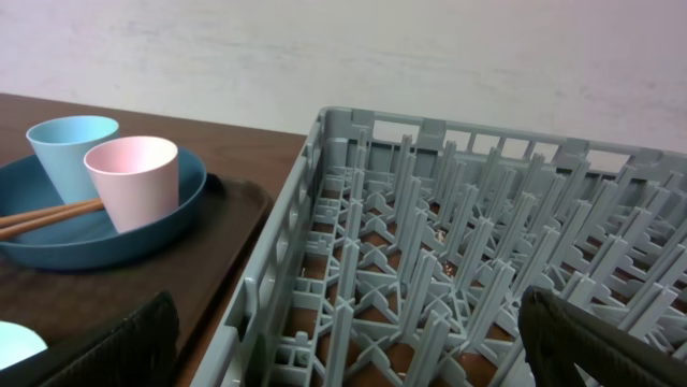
the plate at pixel (79, 243) L/R of the fingertips - left
the plate at pixel (79, 243) forward distance from tips along the tool axis - 15.3 cm
